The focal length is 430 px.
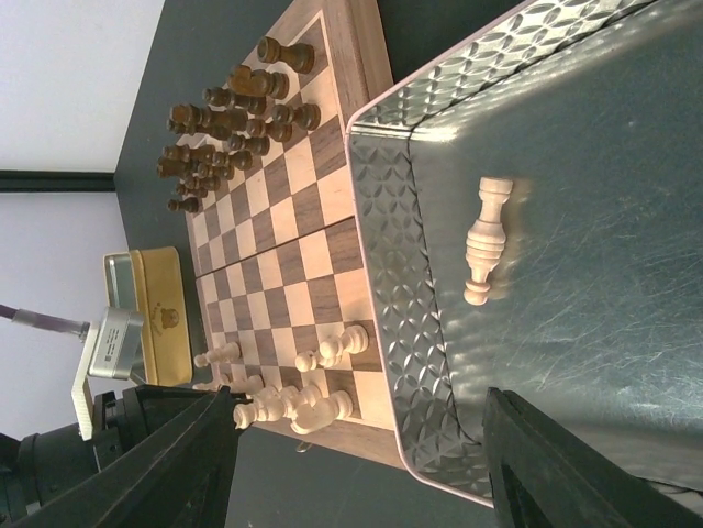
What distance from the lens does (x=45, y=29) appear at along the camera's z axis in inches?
20.84

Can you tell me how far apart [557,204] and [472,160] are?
0.150 feet

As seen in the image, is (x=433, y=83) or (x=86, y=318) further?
(x=86, y=318)

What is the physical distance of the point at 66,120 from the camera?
68.3 centimetres

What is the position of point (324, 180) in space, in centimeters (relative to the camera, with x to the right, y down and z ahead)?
(-1.4, -5.1, 25.9)

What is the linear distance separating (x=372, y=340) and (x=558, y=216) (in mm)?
116

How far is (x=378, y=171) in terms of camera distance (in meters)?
0.216

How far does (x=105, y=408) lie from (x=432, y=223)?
0.240 m

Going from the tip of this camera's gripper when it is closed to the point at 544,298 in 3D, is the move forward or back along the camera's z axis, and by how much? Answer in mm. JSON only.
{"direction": "forward", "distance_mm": 89}

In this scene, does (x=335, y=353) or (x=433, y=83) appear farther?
(x=335, y=353)

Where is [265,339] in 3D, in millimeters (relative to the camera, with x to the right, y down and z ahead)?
(-65, 59, 342)

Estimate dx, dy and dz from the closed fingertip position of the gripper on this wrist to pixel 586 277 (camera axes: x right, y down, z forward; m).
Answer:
(0.093, -0.028, 0.075)

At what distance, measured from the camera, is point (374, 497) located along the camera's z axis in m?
0.296

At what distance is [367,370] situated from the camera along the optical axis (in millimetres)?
249

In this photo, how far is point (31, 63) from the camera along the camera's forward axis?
1.861 feet

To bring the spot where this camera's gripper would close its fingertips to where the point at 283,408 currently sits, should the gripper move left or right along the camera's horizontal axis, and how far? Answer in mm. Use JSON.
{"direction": "left", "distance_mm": 43}

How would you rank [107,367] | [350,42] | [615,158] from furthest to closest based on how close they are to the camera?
[107,367] → [350,42] → [615,158]

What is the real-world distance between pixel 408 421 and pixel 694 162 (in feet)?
0.499

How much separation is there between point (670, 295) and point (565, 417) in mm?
67

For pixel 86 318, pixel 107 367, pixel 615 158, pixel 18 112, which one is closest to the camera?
pixel 615 158

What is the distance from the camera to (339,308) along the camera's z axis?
10.31 inches

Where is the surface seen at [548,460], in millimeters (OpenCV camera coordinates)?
(30, 29, 64)

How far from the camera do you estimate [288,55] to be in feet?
0.813

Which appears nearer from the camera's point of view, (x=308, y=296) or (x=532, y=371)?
(x=532, y=371)

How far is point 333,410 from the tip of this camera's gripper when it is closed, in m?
0.169

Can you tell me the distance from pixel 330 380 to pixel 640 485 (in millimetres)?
234

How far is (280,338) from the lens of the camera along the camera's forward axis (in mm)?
322
